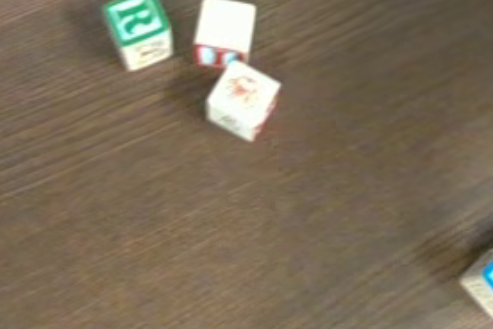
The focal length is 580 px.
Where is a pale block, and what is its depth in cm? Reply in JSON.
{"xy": [245, 95], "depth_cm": 32.4}
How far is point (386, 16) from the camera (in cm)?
38.0
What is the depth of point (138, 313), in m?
0.319
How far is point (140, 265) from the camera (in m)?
0.326
